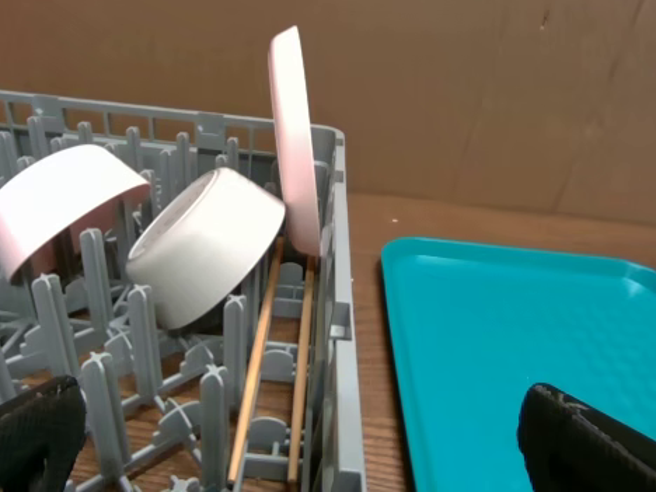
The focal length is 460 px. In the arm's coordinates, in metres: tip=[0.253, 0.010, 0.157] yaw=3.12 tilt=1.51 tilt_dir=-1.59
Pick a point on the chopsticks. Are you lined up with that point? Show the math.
Chopsticks: at (257, 355)
Going straight down, the gripper lands: below the picture
Offset right in the picture ≈ -0.016 m
Offset up in the picture ≈ 0.160 m
Picture right, in the arm's axes = (cos(yaw), sin(yaw)) = (cos(3.12), sin(3.12)) = (-1.000, 0.022)
Picture up, in the arm's axes = (-sin(yaw), cos(yaw)) = (-0.022, -1.000)
Move = offset right × picture right + offset up × picture up = -0.016 × (-1.000, 0.022) + 0.160 × (-0.022, -1.000) = (0.012, -0.160) m
New position = tip + move = (0.253, 0.010) + (0.012, -0.160) = (0.265, -0.150) m
Length of the move = √(0.012² + (-0.160)²) = 0.160 m
Lined up (within 0.02 m)? 0.160 ≥ 0.02, so no
